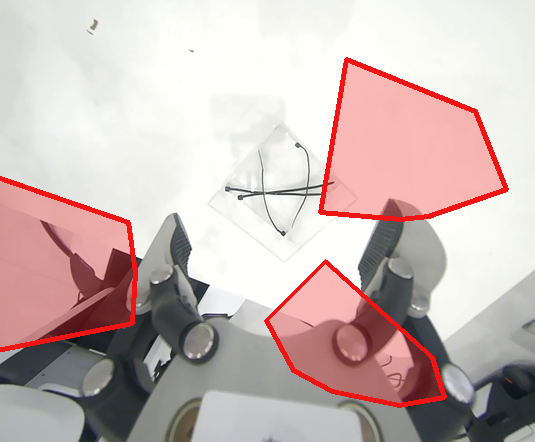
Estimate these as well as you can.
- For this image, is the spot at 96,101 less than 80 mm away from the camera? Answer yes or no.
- No
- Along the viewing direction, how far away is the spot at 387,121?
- About 171 mm.
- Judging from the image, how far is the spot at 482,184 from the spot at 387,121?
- They're about 124 mm apart.
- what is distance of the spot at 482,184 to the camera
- About 191 mm from the camera.
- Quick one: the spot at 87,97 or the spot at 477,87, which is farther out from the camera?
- I'd go with the spot at 87,97.
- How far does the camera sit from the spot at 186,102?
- Roughly 178 mm.
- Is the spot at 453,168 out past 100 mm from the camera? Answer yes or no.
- Yes
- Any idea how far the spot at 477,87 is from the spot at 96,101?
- My estimate is 339 mm.
